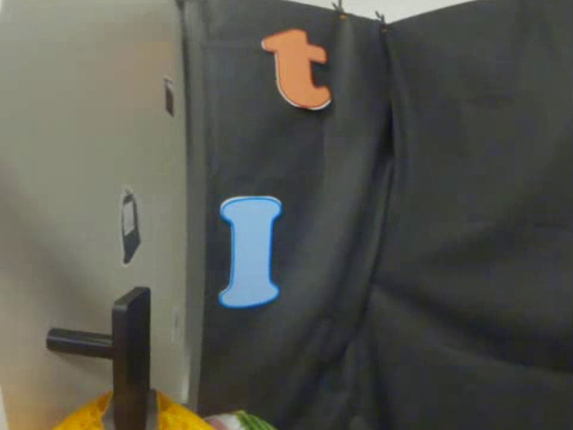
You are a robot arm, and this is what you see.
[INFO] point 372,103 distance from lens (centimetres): 102.4
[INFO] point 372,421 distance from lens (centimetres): 100.6
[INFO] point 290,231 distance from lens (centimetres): 93.6
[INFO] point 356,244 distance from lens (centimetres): 101.1
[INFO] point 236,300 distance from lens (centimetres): 88.3
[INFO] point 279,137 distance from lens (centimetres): 91.9
